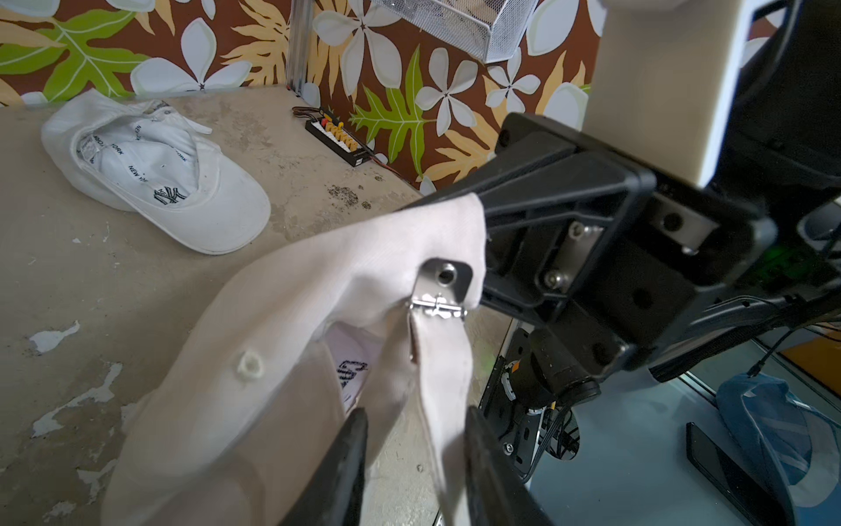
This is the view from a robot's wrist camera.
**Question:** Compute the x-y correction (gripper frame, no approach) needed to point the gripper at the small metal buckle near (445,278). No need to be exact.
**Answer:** right 8 mm and up 45 mm

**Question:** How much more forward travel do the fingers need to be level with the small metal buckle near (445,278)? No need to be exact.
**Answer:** 11 mm

